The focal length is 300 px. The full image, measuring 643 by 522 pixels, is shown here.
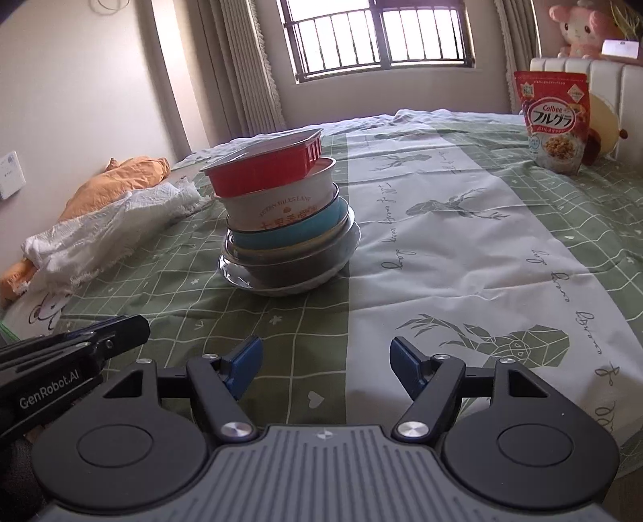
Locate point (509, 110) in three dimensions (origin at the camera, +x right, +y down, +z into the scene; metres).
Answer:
(1.430, -1.246, 1.767)

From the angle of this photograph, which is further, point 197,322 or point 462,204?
point 462,204

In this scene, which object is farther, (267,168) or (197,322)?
(197,322)

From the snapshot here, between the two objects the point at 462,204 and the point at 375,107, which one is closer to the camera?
the point at 462,204

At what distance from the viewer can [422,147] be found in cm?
75.2

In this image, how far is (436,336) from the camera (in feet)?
0.822

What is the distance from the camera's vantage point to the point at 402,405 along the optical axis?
20.8 centimetres

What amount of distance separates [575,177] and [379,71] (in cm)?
192.0

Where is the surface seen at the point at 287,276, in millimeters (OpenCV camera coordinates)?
(-41, 7, 326)

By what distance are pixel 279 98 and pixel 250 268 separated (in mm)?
2311

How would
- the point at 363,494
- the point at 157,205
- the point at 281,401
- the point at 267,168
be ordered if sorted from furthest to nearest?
the point at 157,205, the point at 267,168, the point at 281,401, the point at 363,494

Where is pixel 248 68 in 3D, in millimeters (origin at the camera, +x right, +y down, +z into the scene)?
(-606, -1589, 1919)

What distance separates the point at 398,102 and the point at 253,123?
116.1cm

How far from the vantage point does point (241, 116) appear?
2.188m

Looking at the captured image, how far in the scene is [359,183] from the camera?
0.601m

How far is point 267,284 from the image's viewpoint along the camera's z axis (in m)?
0.334

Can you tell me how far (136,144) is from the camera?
133.1 cm

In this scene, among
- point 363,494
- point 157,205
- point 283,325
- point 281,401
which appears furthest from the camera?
point 157,205

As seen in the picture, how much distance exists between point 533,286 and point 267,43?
2552mm

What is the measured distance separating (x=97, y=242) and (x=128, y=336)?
551 millimetres

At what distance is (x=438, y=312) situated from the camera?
10.82 inches

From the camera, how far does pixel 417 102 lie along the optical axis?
197.1cm

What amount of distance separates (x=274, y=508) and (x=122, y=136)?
5.798 ft
